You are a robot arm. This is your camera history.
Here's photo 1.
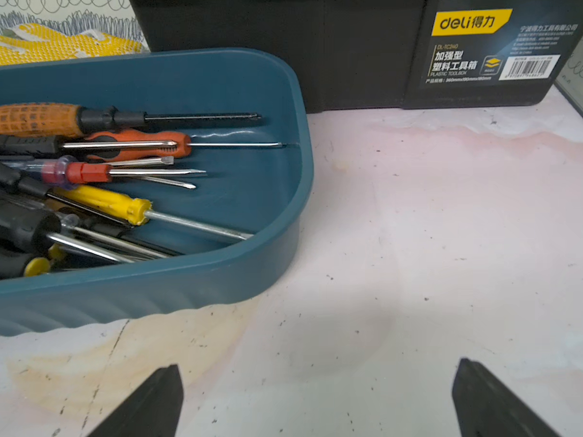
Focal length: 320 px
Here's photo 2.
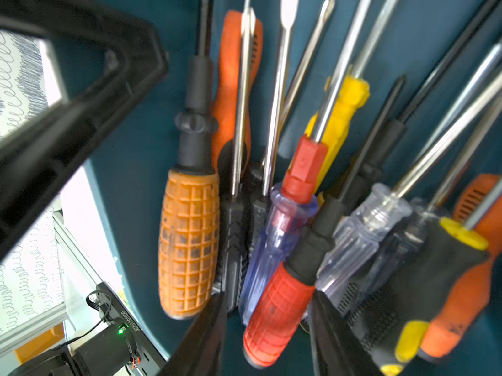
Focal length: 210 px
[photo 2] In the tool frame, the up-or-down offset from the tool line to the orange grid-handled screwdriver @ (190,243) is 1 inch up.
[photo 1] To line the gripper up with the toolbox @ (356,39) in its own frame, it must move 3 inches up.
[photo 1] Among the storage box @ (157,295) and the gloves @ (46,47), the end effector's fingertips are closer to the storage box.
